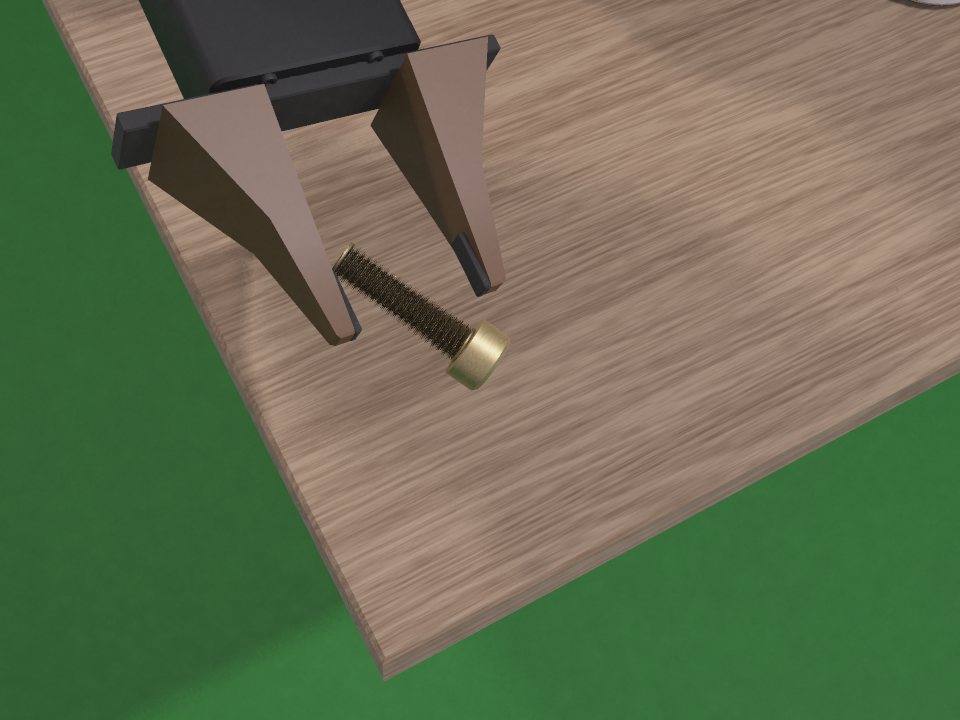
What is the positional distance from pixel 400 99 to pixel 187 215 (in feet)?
0.588

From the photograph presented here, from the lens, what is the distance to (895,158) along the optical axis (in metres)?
0.513

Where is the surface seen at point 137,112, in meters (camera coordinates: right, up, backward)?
(-0.089, 0.065, -0.288)

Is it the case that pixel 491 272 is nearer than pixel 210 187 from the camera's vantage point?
No

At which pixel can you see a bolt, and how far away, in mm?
(449, 333), 305 mm

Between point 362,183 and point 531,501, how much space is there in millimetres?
165

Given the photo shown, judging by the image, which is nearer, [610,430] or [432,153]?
[432,153]

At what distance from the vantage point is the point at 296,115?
319 mm

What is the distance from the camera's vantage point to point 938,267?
19.06 inches

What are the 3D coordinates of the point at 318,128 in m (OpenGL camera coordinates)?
(-0.073, 0.105, -0.500)

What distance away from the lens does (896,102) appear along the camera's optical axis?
53.0 centimetres

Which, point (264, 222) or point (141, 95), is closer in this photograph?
point (264, 222)

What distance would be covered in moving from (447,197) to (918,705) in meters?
1.106

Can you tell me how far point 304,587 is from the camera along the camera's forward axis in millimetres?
1236

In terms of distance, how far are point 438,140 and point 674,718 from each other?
3.313ft

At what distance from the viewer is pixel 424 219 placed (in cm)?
48.0

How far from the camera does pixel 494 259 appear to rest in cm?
31.8

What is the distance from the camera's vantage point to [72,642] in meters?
1.192
